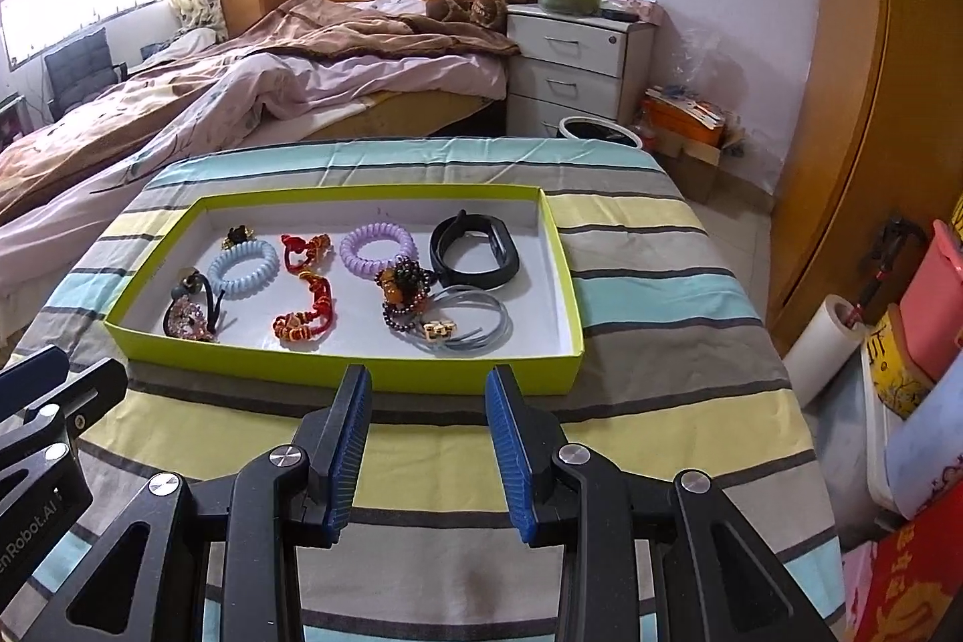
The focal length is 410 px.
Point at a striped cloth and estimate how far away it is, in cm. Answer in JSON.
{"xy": [430, 596], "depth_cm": 12.8}
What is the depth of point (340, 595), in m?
0.13
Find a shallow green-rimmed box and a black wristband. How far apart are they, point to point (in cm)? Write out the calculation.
Shallow green-rimmed box: at (370, 343), depth ~ 22.8 cm
Black wristband: at (460, 225), depth ~ 28.8 cm
Offset across the image ~ 9.2 cm
Depth offset = 28.8 - 22.8 = 6.0 cm
Distance = sqrt(offset across the image**2 + depth offset**2) = sqrt(9.2**2 + 6.0**2) = 11.0 cm
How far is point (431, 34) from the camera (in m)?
1.14
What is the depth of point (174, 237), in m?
0.28
